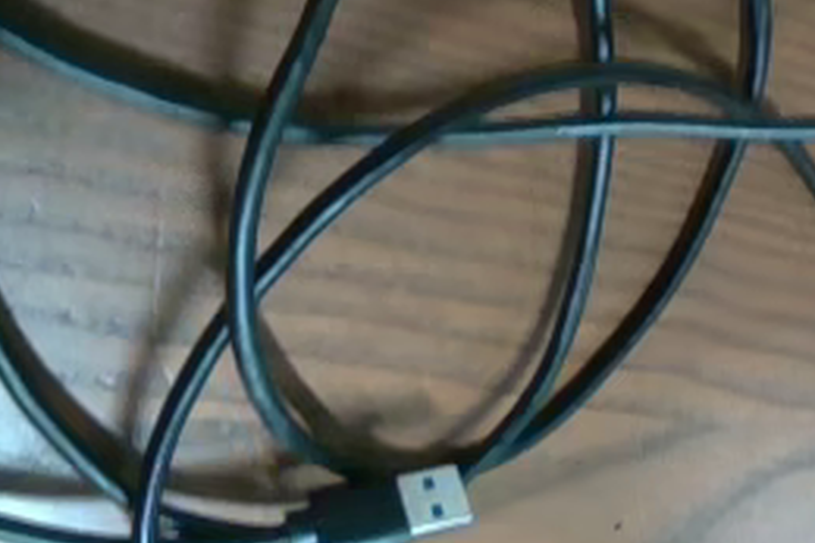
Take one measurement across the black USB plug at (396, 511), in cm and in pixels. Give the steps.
Physical size ≈ 3.4 cm
Edge pixels: (293, 532), (466, 498)
Apparent size = √((466 - 293)² + (532 - 498)²) = 176 px
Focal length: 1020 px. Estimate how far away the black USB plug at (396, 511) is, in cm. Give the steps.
Distance from the camera = focal length × physical size / apparent size = 1020 × 3.4 / 176 = 19.7 cm
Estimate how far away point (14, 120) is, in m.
0.152
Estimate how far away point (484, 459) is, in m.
0.213
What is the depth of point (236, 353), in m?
0.175
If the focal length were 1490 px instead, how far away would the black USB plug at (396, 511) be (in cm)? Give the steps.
Distance from the camera = focal length × physical size / apparent size = 1490 × 3.4 / 176 = 28.8 cm
